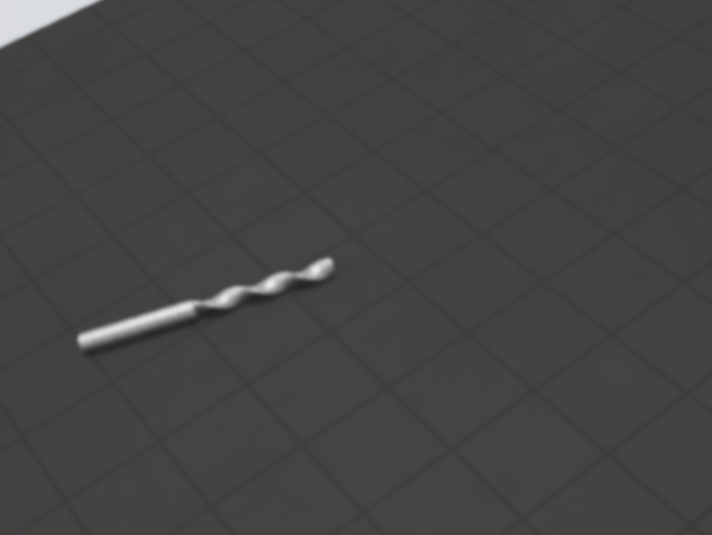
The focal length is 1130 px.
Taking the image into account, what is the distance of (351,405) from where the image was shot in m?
0.211

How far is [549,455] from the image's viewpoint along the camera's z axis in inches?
7.68

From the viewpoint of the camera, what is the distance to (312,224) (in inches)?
9.80

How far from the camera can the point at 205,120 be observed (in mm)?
283

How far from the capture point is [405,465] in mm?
199

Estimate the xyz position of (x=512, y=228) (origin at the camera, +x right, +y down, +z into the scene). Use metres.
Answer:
(0.033, -0.008, 0.237)

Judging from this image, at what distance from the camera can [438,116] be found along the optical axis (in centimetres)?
26.8

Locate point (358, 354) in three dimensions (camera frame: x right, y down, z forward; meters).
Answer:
(0.000, 0.017, 0.220)

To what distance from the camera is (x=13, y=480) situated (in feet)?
0.699

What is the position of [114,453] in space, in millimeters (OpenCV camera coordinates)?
(-45, 35, 213)

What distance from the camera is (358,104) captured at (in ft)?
0.908

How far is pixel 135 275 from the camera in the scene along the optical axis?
0.810 feet
